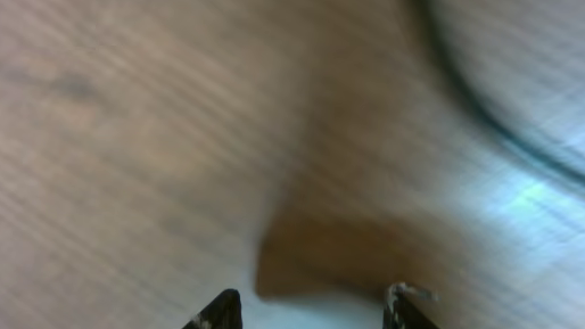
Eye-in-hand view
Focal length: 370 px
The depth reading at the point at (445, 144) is 8.5 centimeters.
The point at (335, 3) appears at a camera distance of 8.9 centimeters.
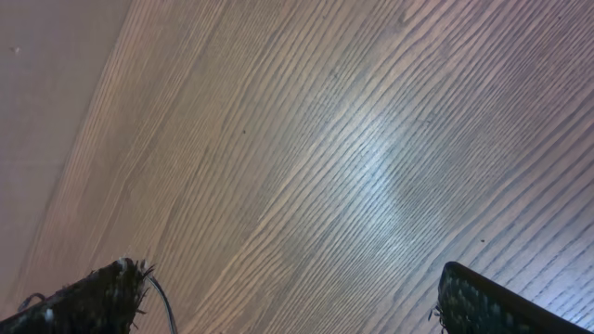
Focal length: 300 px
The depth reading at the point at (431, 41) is 28.6 centimeters.
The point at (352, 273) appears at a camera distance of 32.3 centimeters.
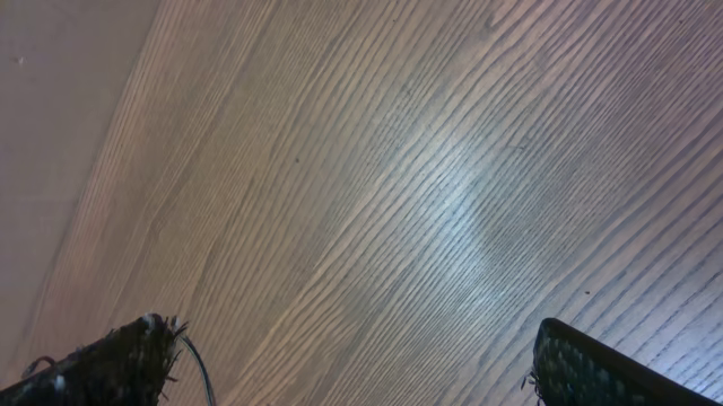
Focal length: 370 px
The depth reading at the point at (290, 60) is 38.0 centimeters.
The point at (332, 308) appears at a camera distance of 36.5 centimeters.
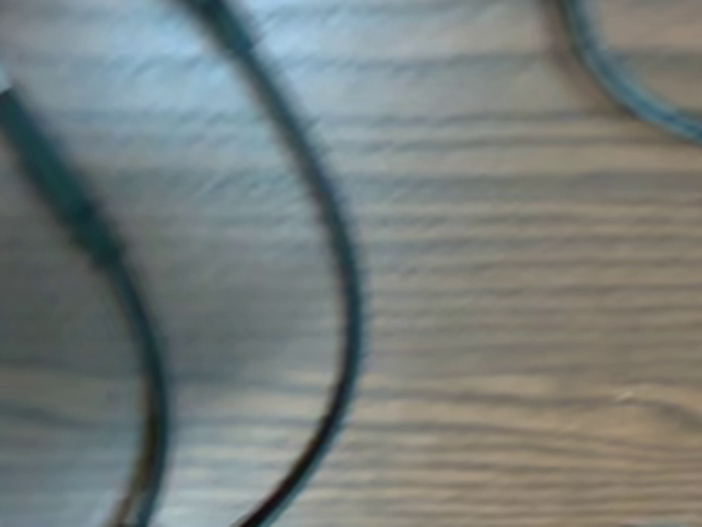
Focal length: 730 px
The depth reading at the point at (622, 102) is 19.2 centimeters.
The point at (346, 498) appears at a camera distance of 19.3 centimeters.
